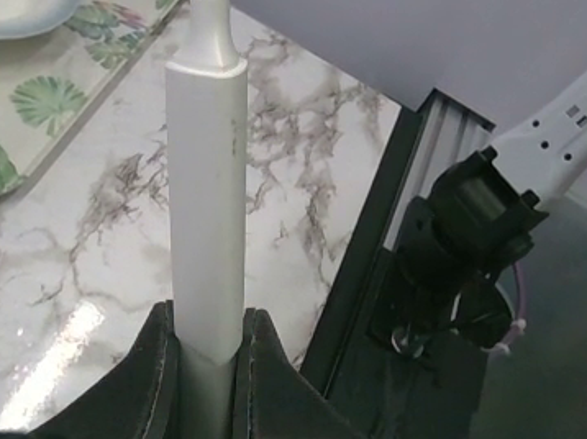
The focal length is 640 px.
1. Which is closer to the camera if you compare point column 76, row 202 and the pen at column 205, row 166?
pen at column 205, row 166
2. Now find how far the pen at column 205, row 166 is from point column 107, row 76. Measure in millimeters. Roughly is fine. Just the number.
554
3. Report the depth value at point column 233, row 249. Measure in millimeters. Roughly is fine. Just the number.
105
